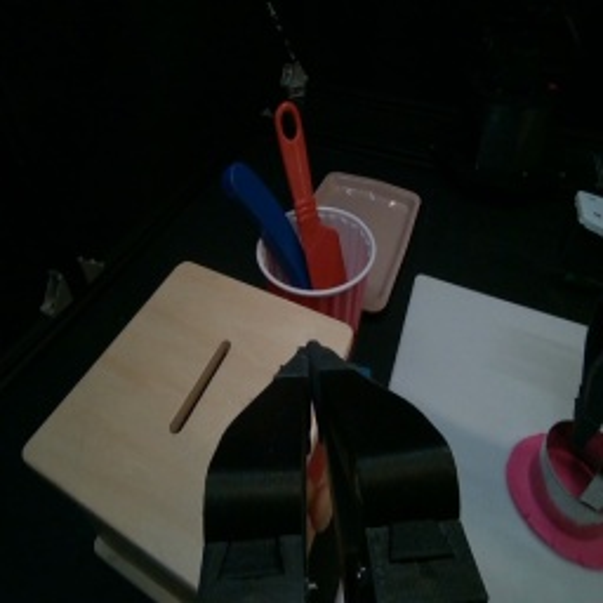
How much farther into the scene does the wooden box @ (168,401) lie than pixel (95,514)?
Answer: About 35 millimeters.
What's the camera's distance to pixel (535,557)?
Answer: About 264 millimeters.
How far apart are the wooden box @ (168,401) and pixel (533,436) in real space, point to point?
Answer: About 297 millimeters.
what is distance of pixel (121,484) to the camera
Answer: About 192 millimeters.
